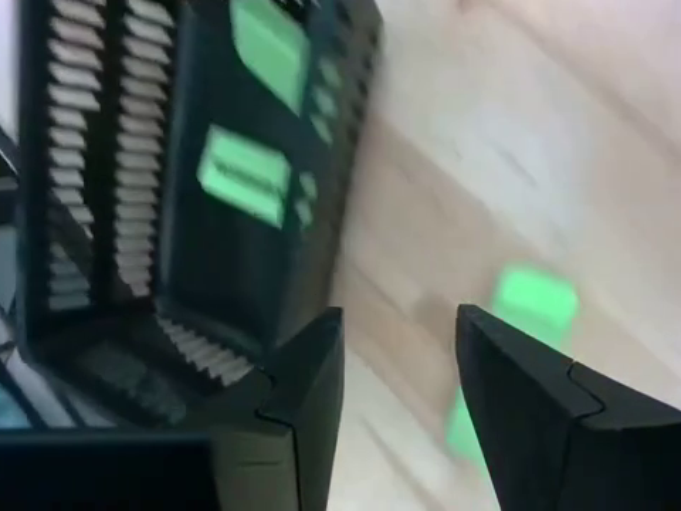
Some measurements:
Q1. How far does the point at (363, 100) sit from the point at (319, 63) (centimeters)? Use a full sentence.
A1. A straight line from the point at (319, 63) to the point at (363, 100) would be 2.8 centimeters long.

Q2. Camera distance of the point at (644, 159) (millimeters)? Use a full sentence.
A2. The point at (644, 159) lies at roughly 113 millimeters from the camera.

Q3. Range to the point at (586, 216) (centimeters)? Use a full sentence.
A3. The estimated depth of the point at (586, 216) from the camera is 12.2 centimeters.

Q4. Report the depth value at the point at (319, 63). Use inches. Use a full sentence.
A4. Along the camera's viewing axis, the point at (319, 63) is 4.8 inches out.

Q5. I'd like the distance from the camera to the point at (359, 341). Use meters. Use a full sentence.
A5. Seen from the camera, the point at (359, 341) lies at a depth of 0.167 meters.

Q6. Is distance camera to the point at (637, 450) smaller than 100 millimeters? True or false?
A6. true

